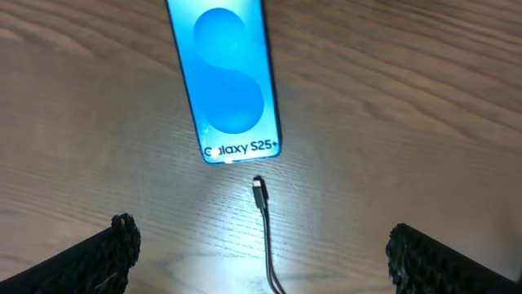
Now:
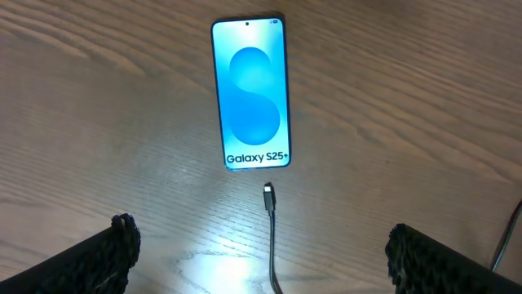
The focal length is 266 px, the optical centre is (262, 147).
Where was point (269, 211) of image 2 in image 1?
[261, 209]
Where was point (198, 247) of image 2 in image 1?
[186, 249]
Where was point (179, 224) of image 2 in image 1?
[161, 226]
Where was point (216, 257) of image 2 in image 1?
[208, 258]
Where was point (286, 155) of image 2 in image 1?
[275, 143]
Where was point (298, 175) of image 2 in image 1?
[292, 165]
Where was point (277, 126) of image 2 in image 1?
[261, 108]
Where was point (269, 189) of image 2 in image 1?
[259, 183]
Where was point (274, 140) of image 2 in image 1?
[259, 127]
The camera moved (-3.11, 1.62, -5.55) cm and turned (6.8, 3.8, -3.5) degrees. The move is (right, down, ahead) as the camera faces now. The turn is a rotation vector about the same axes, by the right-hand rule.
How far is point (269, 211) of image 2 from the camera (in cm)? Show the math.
Same point in image 1: (261, 209)
Lens distortion: small
Without the rotation = (261, 209) rotated by (-6.8, -3.8, 3.5) degrees = (238, 243)
Disparity in y = 243 - 211 = 32 px
Pixels from centre = 243 - 147 = 96 px
Depth = (focal length * move down - pixels from centre * move ahead) / disparity = (266 * 1.62 - 96 * (-5.55)) / 32 = (430.92 - (-532.8)) / 32 = 963.72 / 32 = 30.1 cm
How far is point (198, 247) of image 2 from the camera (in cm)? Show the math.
Same point in image 1: (186, 249)
Lens distortion: small
Without the rotation = (186, 249) rotated by (-6.8, -3.8, 3.5) degrees = (154, 284)
Disparity in x = 154 - 198 = -44 px
Pixels from centre = 154 - 262 = -108 px
Depth = (focal length * move right - pixels from centre * move ahead) / disparity = (266 * (-3.11) - (-108) * (-5.55)) / (-44) = (-827.26 - 599.4) / (-44) = -1426.66 / (-44) = 32.4 cm
